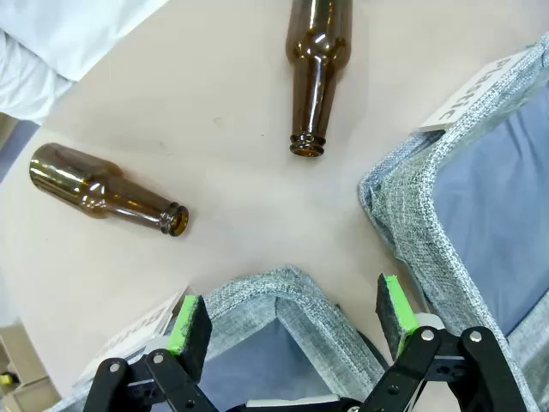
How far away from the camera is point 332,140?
257mm

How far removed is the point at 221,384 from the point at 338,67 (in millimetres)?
295

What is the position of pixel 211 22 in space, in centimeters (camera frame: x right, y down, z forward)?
(-6.8, -20.2, 28.7)

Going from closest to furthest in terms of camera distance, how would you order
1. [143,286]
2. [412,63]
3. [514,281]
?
[514,281] < [412,63] < [143,286]

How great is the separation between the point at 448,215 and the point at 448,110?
0.277ft

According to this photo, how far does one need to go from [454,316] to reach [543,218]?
15.9 centimetres

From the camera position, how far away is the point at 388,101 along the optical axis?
25.0 centimetres

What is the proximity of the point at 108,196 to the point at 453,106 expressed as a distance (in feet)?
0.952

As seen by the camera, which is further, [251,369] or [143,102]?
[143,102]

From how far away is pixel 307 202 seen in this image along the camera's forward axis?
256 mm

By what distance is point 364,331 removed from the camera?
23.9 centimetres

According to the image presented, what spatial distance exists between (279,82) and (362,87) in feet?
0.248

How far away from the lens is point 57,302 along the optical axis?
0.968ft

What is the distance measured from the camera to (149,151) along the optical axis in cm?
28.5

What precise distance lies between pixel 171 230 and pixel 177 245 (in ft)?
0.110

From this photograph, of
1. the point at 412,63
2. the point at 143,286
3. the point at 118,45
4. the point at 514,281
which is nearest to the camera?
the point at 514,281

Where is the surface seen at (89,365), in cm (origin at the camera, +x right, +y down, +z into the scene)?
(-21.0, 17.5, 27.8)

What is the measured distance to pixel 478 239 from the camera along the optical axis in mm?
221

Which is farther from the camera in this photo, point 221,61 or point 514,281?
point 221,61

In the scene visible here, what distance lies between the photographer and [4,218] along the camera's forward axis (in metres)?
0.324

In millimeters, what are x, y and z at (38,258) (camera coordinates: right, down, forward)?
(-293, 59, 304)

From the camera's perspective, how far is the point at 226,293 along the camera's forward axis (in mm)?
196

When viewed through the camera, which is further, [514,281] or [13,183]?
[13,183]
